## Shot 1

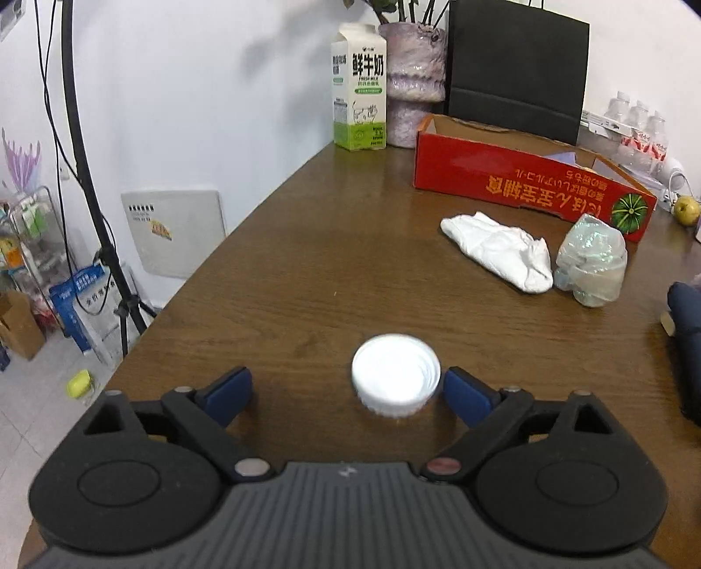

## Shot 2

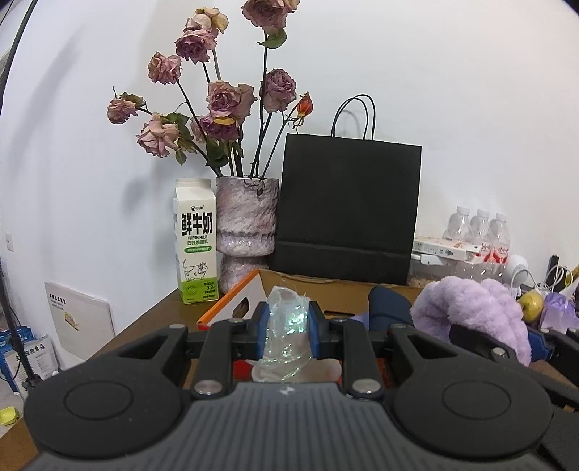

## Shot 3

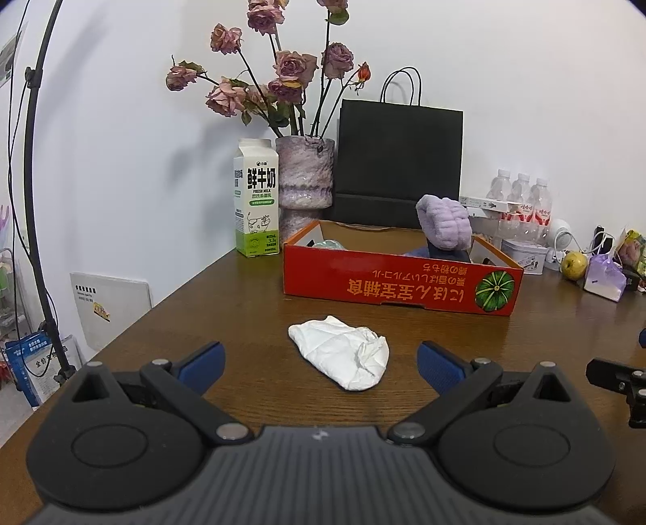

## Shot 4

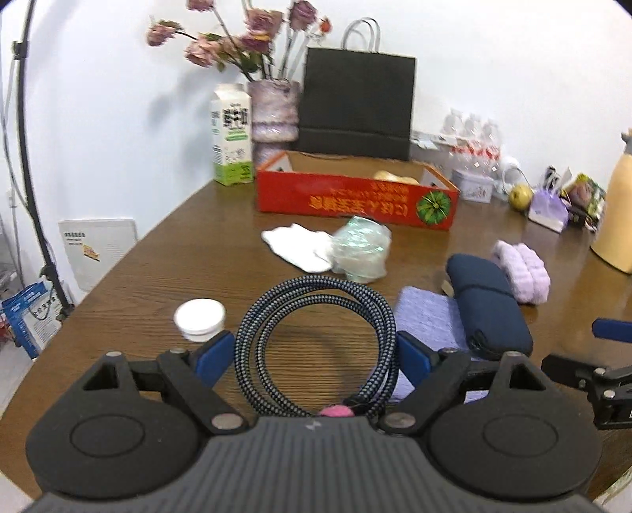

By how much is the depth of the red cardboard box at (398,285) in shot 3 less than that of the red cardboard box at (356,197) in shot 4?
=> 7.3 cm
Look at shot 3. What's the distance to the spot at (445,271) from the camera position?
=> 35.8 cm
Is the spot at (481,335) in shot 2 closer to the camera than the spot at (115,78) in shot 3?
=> yes
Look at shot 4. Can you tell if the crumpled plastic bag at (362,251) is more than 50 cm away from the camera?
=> no
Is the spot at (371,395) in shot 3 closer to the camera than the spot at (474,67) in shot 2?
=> yes
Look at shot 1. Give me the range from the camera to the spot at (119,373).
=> 15.7 cm
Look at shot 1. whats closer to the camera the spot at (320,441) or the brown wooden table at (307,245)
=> the spot at (320,441)
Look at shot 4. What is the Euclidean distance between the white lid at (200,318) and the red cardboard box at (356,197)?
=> 31.1 cm
